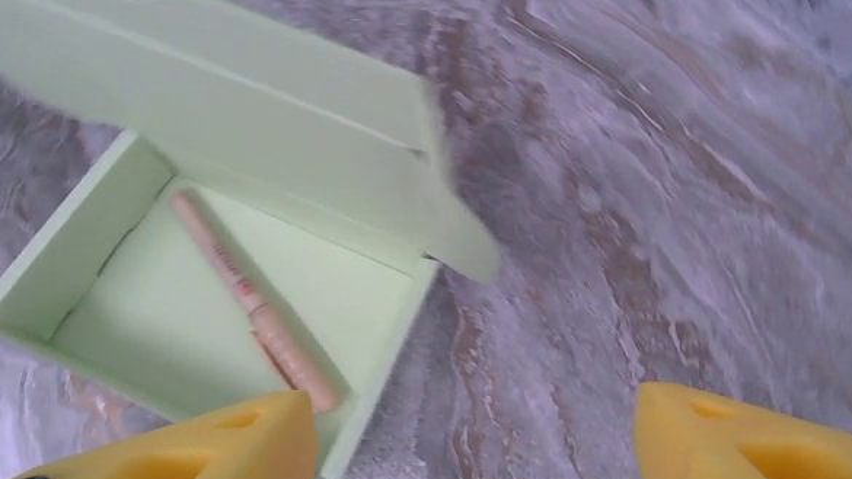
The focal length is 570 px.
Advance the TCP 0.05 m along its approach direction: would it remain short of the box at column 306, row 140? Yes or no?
Yes.
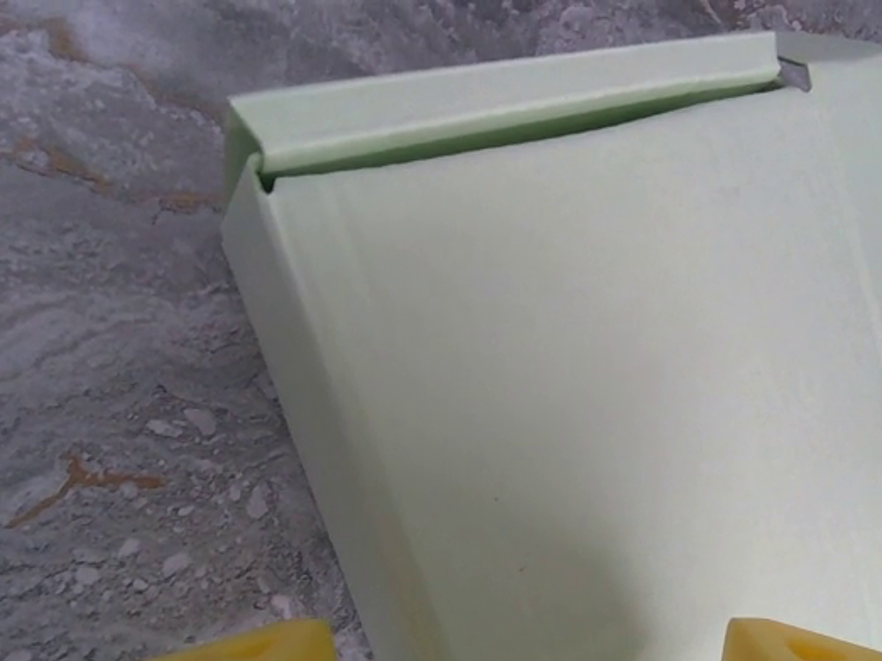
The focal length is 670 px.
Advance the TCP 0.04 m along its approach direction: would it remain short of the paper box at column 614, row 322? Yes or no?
No.
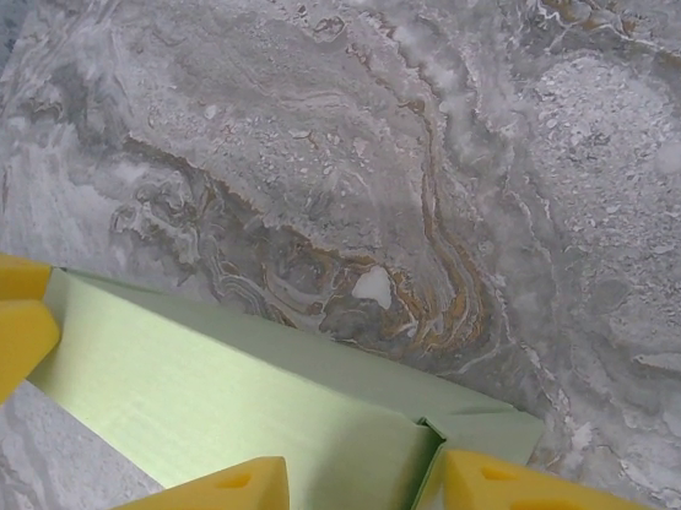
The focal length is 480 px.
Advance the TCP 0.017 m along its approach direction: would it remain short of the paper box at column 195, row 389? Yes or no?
Yes.
